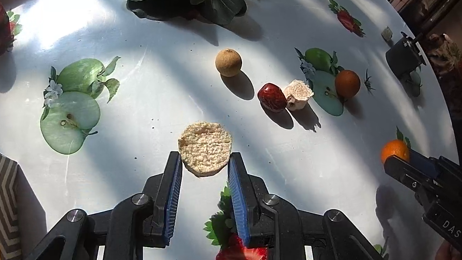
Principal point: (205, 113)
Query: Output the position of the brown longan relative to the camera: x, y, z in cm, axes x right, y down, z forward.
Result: 2.1, -3.9, 18.1
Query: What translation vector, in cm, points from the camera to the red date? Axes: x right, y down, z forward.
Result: 5.8, -0.9, 18.0
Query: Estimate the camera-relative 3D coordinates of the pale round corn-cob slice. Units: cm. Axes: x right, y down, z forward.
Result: 0.1, 2.1, 11.3
